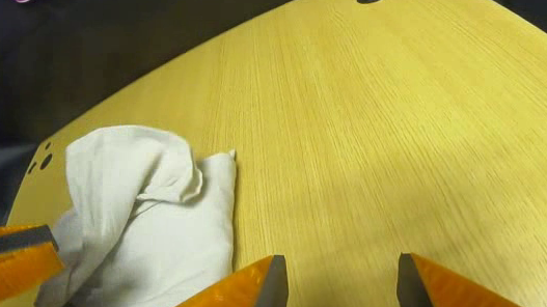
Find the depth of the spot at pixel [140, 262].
312 millimeters.
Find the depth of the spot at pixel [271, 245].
288 millimeters.
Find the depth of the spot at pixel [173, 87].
600 millimeters.
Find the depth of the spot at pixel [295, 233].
284 millimeters.
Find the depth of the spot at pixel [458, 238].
209 millimeters.
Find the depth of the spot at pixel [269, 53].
524 millimeters.
